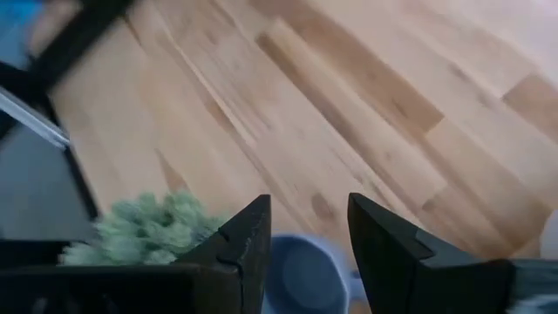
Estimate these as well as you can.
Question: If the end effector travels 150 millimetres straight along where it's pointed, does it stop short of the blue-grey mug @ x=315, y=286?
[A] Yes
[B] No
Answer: B

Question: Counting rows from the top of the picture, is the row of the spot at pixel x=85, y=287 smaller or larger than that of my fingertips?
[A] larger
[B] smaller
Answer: A

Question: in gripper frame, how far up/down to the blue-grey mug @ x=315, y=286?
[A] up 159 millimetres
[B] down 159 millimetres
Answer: B

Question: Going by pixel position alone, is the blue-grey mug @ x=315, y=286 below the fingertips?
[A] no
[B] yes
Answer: B

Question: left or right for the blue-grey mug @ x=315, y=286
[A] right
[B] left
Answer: A

